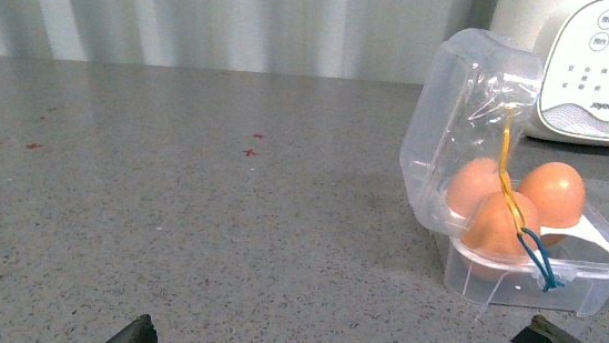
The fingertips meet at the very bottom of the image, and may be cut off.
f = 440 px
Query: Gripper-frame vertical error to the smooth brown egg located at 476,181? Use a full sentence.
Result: For the arm to point straight at the smooth brown egg located at 476,181, its up/down shift in the gripper frame is 33 millimeters down.
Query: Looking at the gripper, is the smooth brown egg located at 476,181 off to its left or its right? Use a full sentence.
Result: With respect to the fingers, the smooth brown egg located at 476,181 is located on the right.
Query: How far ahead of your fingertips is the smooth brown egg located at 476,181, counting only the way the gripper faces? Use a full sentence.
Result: Projected onto the approach axis, the distance from the fingertips to the smooth brown egg located at 476,181 comes to 168 millimeters.
